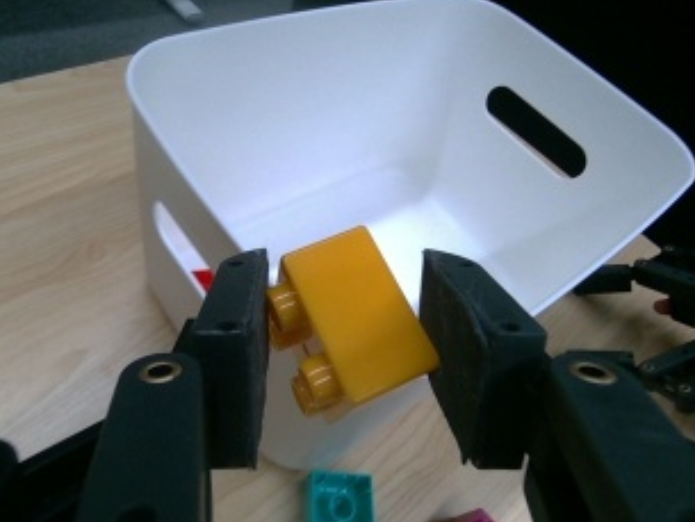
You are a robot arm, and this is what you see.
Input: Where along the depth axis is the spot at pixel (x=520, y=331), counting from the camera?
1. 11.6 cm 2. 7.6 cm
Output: 2.
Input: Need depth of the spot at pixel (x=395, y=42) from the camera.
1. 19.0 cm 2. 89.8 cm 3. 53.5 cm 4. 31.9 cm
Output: 4.
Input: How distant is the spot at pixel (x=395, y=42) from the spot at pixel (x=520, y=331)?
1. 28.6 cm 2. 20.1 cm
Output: 1.
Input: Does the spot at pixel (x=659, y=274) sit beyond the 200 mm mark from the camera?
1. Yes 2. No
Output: 1.
